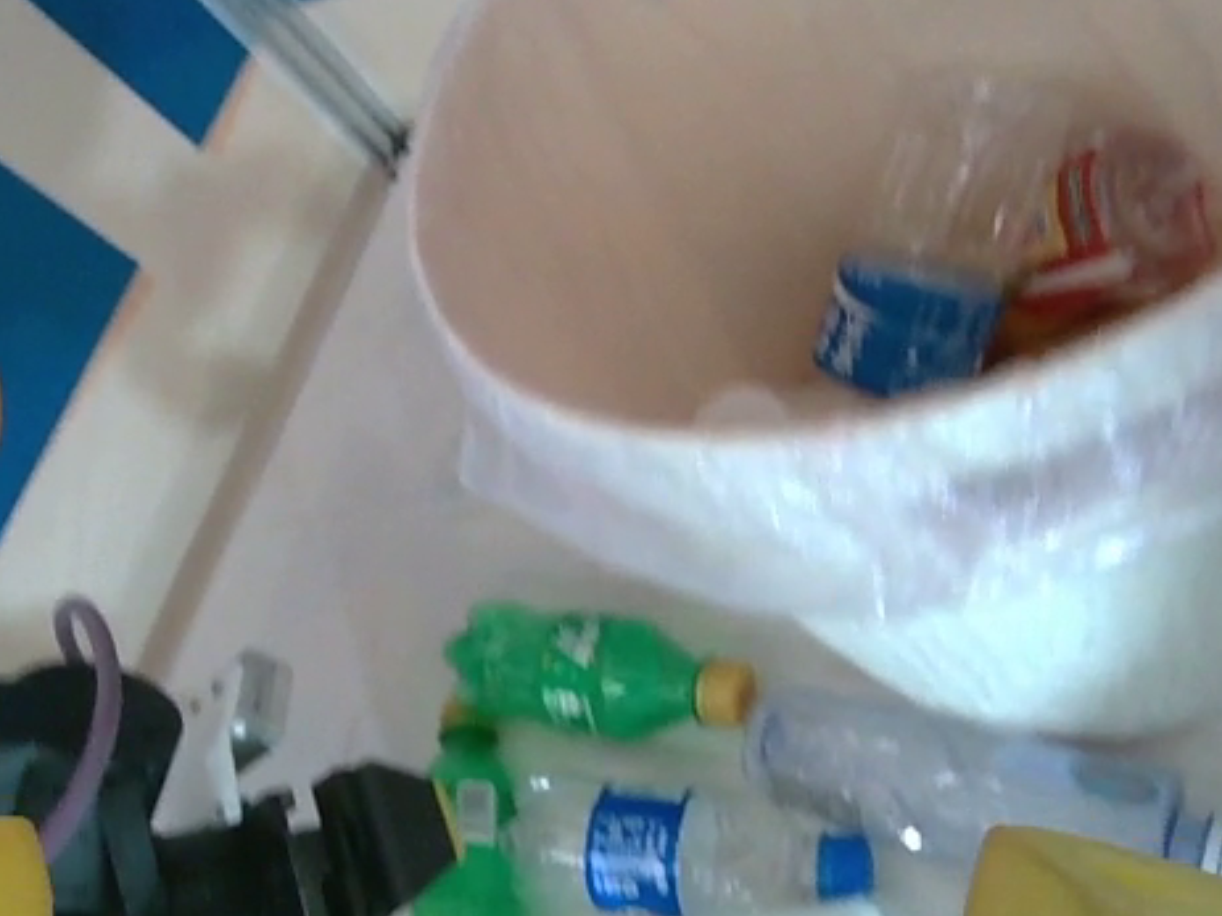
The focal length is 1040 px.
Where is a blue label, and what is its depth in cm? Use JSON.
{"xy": [632, 827], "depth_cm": 43.8}
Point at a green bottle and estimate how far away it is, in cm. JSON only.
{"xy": [579, 674], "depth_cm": 48.6}
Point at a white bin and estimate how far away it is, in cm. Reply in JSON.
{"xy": [1088, 542], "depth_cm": 21.5}
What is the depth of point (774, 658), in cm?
49.8
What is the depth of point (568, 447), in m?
0.239
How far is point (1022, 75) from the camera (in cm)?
38.7
